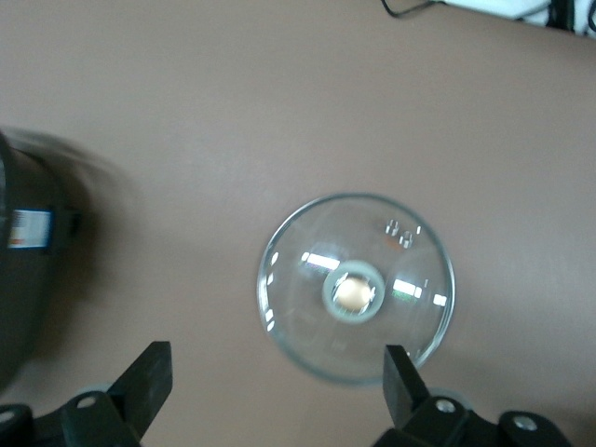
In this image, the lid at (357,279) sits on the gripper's right.
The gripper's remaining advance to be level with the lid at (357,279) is 0.257 meters.
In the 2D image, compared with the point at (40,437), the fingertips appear higher.
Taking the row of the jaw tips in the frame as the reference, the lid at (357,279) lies above it.
